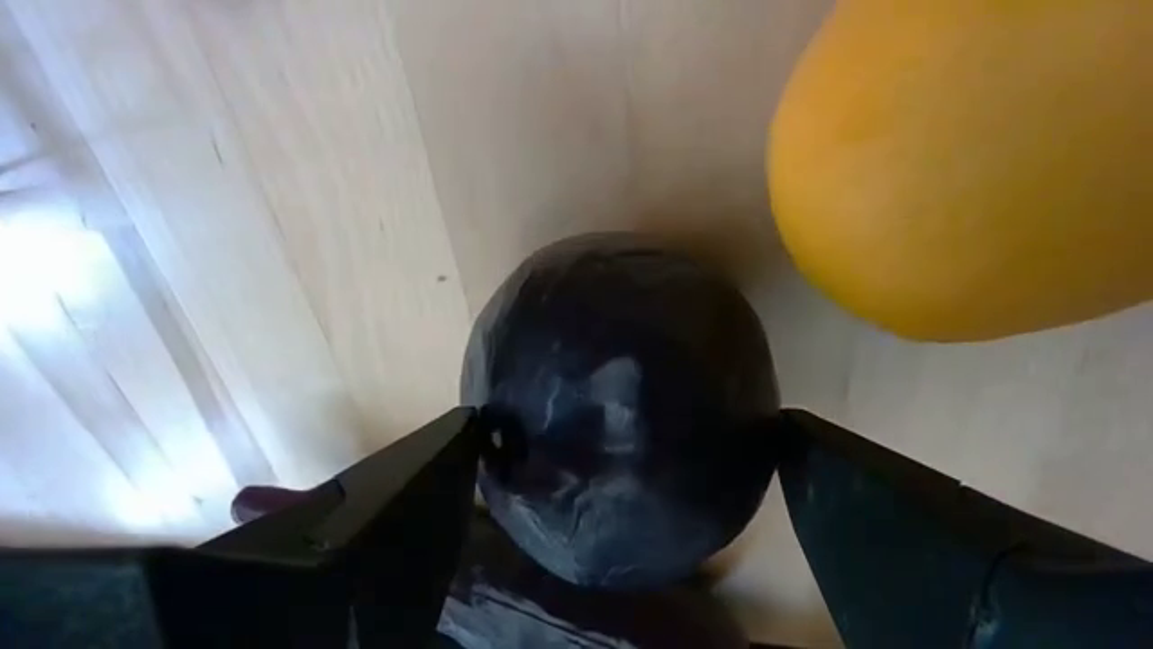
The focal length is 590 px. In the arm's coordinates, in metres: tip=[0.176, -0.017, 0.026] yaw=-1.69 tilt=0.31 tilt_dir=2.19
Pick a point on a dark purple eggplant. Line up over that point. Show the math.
Dark purple eggplant: at (622, 422)
Spot straight below the gripper: (635, 432)
Gap right in the image ≈ 0.000 m
Gap up in the image ≈ 0.016 m
Image right, in the arm's axes = (cos(yaw), sin(yaw)) = (cos(-1.69), sin(-1.69)) = (-0.119, -0.993)
Image up, in the arm's axes = (-sin(yaw), cos(yaw)) = (0.993, -0.119)
Move = gap right * image right + gap up * image up = 0.000 * (-0.119, -0.993) + 0.016 * (0.993, -0.119) = (0.016, -0.002) m
Goal = tip + move = (0.176, -0.017) + (0.016, -0.002) = (0.192, -0.019) m
Distance to move = sqrt(0.016^2 + (-0.002)^2) = 0.016 m
Lined up before moving (within 0.02 m)? 0.016 < 0.02, so yes
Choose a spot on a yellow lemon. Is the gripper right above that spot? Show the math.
Yellow lemon: at (973, 163)
Spot straight below the gripper: (635, 432)
Gap right in the image ≈ 0.040 m
Gap up in the image ≈ 0.054 m
Image right, in the arm's axes = (cos(yaw), sin(yaw)) = (cos(-1.69), sin(-1.69)) = (-0.119, -0.993)
Image up, in the arm's axes = (-sin(yaw), cos(yaw)) = (0.993, -0.119)
Move = gap right * image right + gap up * image up = 0.040 * (-0.119, -0.993) + 0.054 * (0.993, -0.119) = (0.049, -0.046) m
Goal = tip + move = (0.176, -0.017) + (0.049, -0.046) = (0.225, -0.063) m
Distance to move = sqrt(0.049^2 + (-0.046)^2) = 0.067 m
Lined up (within 0.02 m)? 0.067 >= 0.02, so no
